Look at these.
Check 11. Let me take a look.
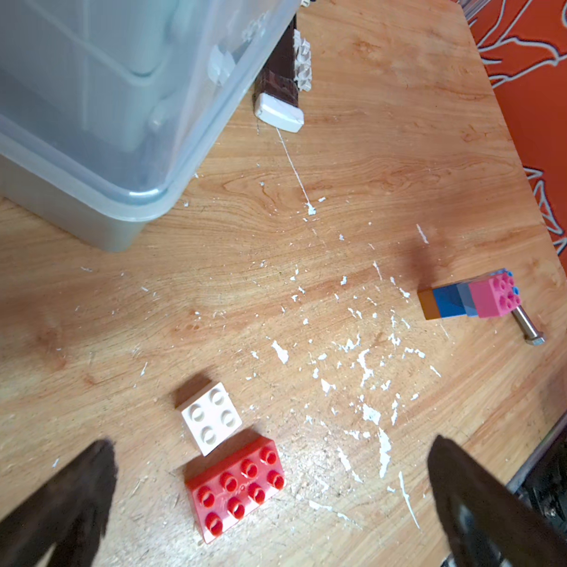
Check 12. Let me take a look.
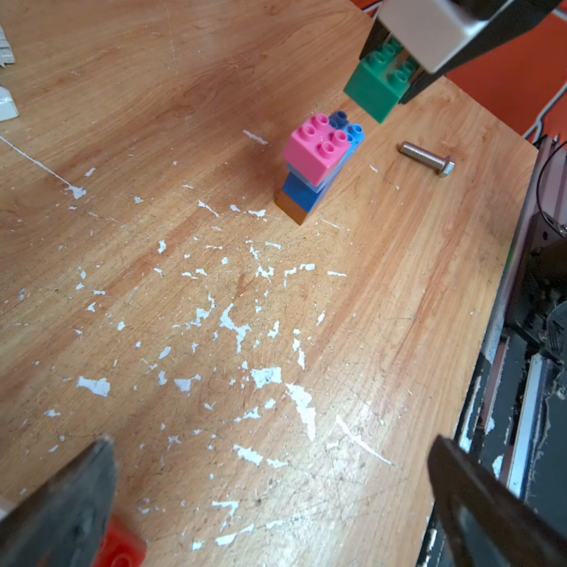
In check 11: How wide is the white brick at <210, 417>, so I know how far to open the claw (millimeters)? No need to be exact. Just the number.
33

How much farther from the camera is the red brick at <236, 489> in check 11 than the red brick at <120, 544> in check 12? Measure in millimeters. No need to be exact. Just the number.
57

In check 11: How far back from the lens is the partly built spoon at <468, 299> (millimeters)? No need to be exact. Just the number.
307

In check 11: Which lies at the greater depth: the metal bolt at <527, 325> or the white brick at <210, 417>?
metal bolt

